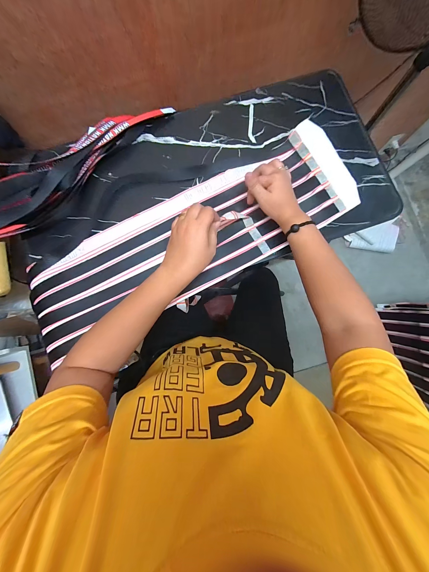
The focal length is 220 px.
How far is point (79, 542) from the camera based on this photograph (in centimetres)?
14.9

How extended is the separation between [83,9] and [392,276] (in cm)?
148.9

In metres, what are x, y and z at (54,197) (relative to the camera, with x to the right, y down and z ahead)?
(-0.331, -0.183, 0.452)

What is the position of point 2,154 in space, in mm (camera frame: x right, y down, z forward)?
(-459, -284, 473)

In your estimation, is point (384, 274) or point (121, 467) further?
point (384, 274)

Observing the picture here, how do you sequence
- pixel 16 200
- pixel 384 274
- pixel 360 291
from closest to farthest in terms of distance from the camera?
pixel 360 291 → pixel 16 200 → pixel 384 274

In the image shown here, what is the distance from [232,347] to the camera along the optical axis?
399mm

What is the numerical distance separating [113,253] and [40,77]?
41.6 centimetres

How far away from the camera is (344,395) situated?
0.27m

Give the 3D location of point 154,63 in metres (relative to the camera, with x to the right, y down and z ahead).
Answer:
(-0.138, -0.512, 0.502)

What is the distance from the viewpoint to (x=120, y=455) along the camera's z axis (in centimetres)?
19.3

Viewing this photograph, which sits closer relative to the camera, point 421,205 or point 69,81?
point 69,81

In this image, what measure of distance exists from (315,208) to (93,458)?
1.725 feet

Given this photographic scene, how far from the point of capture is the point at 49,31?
0.41 metres

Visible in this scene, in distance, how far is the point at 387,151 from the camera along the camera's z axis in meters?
1.16

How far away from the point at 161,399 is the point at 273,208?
0.35 meters

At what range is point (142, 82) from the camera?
53.5 cm

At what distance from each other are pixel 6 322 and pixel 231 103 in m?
1.07

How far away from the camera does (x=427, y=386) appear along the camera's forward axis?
22.03 inches

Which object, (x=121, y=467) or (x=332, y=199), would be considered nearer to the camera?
(x=121, y=467)

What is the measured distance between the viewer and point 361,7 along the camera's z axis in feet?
1.58

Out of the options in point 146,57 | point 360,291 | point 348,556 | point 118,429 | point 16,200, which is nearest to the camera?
point 348,556

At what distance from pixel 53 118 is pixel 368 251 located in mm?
1383
